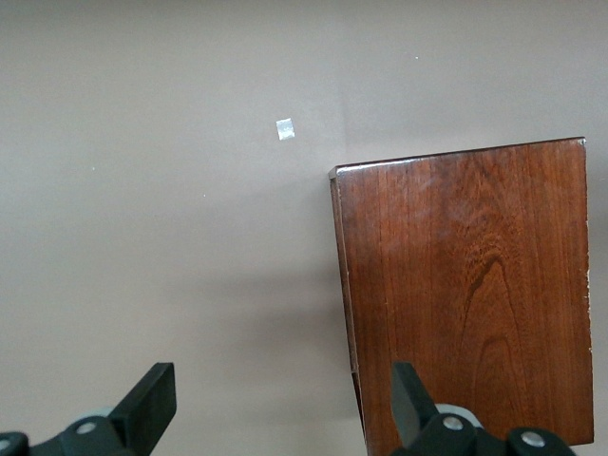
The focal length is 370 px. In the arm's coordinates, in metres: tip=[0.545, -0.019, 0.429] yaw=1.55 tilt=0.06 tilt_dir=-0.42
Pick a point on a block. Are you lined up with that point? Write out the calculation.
Block: at (463, 254)
Where the gripper would land: (307, 231)
Gap right in the image ≈ 0.168 m
Gap up in the image ≈ 0.003 m
Image right, in the arm's axes = (cos(yaw), sin(yaw)) = (cos(1.55), sin(1.55)) = (0.021, 1.000)
Image up, in the arm's axes = (-sin(yaw), cos(yaw)) = (-1.000, 0.021)
Move = gap right * image right + gap up * image up = 0.168 * (0.021, 1.000) + 0.003 * (-1.000, 0.021) = (0.001, 0.168) m
Goal = tip + move = (0.545, -0.019) + (0.001, 0.168) = (0.546, 0.149) m
Length of the move = sqrt(0.001^2 + 0.168^2) = 0.168 m
Lined up (within 0.02 m)? 0.168 >= 0.02, so no
